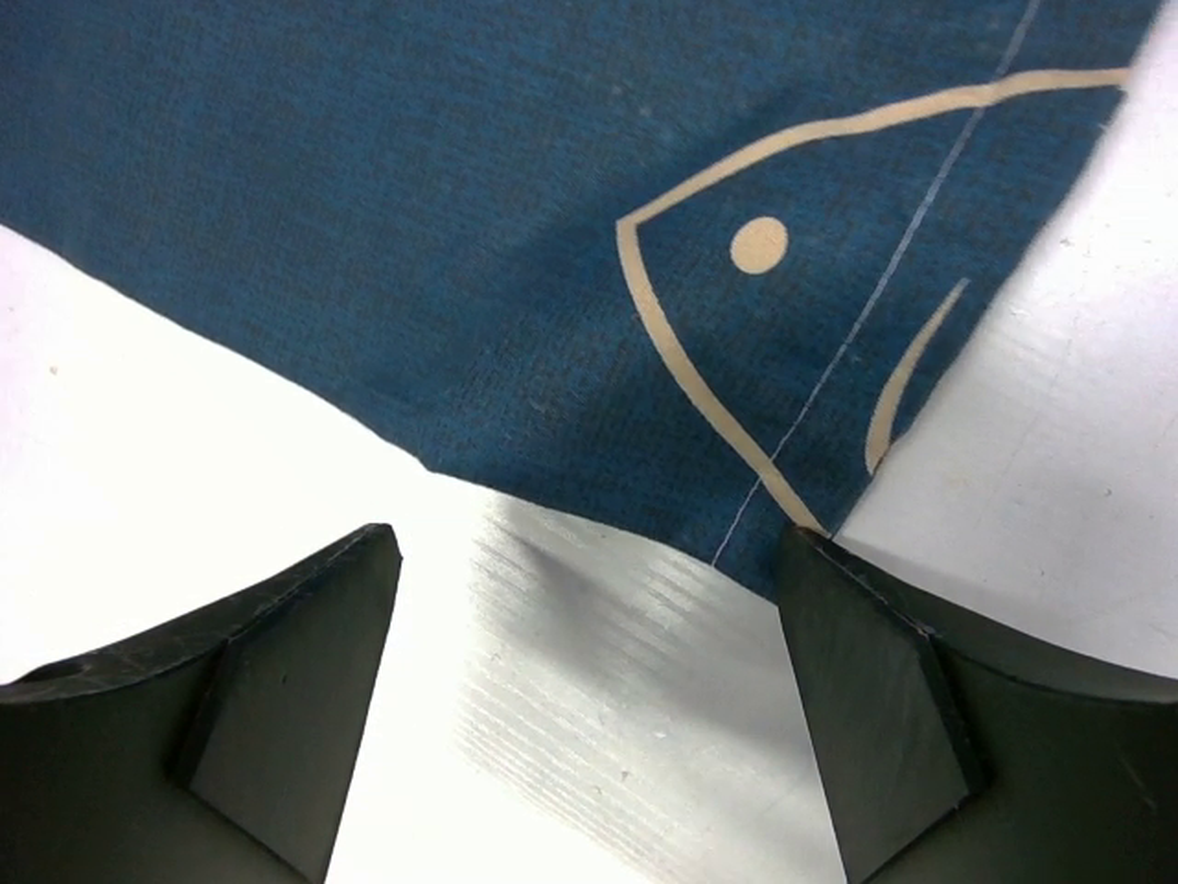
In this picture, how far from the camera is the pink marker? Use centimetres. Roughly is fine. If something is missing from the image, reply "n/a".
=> n/a
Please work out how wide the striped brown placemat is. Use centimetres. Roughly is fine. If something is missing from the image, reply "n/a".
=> n/a
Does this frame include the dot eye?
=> yes
